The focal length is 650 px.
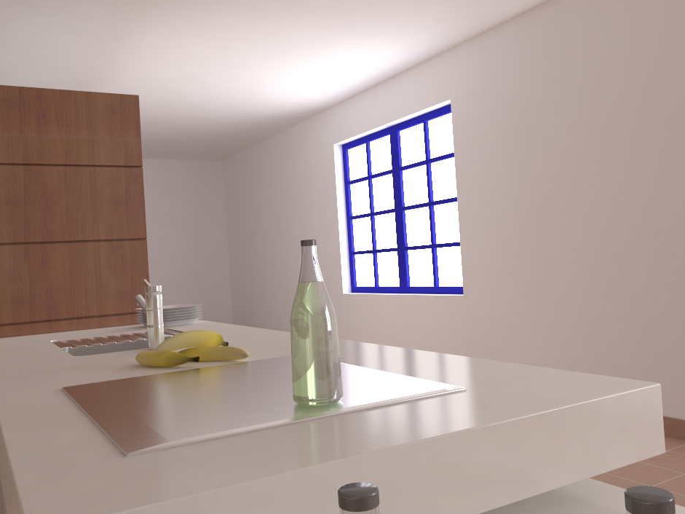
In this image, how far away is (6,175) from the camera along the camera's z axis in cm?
321

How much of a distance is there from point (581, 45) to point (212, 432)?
3.60m

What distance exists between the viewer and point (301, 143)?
6.76 meters

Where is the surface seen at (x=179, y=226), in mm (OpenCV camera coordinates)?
(-2136, -405, 8419)

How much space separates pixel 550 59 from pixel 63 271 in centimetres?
304

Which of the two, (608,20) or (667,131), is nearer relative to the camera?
(667,131)

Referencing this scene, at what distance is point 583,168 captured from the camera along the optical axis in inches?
148

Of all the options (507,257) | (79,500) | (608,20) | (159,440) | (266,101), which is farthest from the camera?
(266,101)

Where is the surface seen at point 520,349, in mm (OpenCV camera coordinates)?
(1161, 602, 4244)

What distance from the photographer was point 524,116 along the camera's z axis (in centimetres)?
411

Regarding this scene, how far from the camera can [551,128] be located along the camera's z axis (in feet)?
12.9

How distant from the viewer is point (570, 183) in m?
3.83

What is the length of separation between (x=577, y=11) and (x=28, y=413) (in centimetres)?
369

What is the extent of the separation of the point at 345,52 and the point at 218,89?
128 centimetres

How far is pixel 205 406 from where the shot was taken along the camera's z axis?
93 cm

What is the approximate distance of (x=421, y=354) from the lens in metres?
1.35

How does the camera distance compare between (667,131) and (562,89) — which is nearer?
(667,131)

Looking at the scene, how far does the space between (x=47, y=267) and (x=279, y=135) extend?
423 cm

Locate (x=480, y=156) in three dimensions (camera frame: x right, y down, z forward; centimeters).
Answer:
(95, -69, 447)

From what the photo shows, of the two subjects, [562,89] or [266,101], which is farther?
[266,101]

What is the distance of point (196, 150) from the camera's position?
790 cm

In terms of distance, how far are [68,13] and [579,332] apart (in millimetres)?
3464

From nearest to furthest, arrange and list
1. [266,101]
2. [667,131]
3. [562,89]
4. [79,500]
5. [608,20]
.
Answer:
[79,500] → [667,131] → [608,20] → [562,89] → [266,101]
